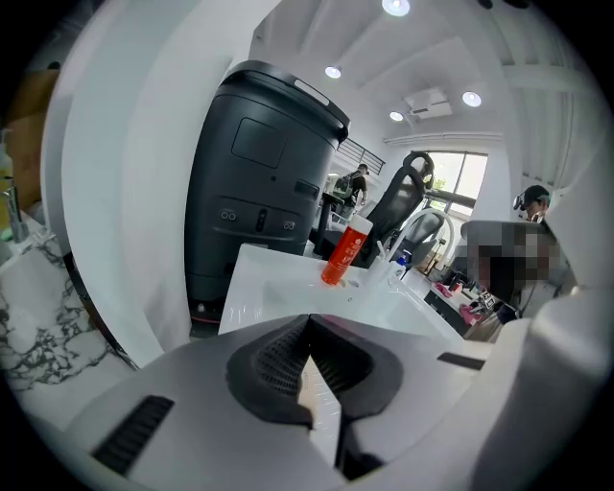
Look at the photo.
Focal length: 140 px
(1) Guess how far the big dark plastic bin at (255, 181) is from the lens. In inches, please. Roughly is fine. Digits only.
Solution: 17
(2) The point at (371, 212) is how far from the point at (231, 249) (inches)? Roughly is fine. Digits only.
Solution: 26
(3) How far off is the point at (371, 212) from whoever took this picture (inches)? Roughly is fine. Digits only.
Solution: 27
